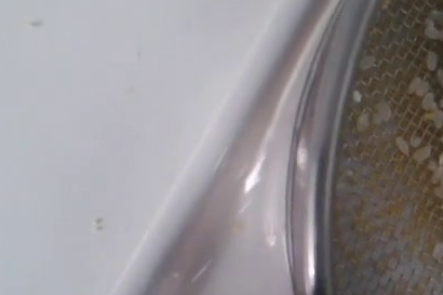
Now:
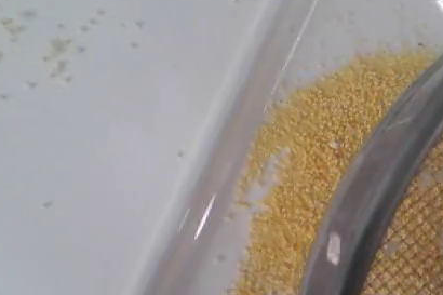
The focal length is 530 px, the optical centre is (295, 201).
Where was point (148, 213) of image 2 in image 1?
[178, 52]
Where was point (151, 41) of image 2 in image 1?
out of view
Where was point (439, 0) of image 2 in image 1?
out of view
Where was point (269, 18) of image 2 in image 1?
out of view
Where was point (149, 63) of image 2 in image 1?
out of view
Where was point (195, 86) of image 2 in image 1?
out of view
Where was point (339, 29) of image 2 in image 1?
out of view
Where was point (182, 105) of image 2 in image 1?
out of view
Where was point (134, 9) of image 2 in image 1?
out of view
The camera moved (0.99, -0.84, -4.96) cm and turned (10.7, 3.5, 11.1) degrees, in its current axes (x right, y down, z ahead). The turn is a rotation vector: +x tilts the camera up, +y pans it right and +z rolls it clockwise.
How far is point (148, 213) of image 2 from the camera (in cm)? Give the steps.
Match in image 1: (178, 52)
Lens distortion: small
Corrected for the turn = (178, 52) rotated by (-10.7, -3.5, -11.1) degrees = (131, 180)
Parallax in y = 180 - 213 = -33 px
Pixels from centre = 180 - 201 = -21 px
Depth = (focal length × move down - pixels from centre × move ahead) / parallax = (530 × (-0.84) - (-21) × (-4.96)) / (-33) = (-445.2 - 104.16) / (-33) = -549.36 / (-33) = 16.6 cm
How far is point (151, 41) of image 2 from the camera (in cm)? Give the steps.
Match in image 1: out of view, so can't triangulate
Estimated depth ≈ 17.7 cm
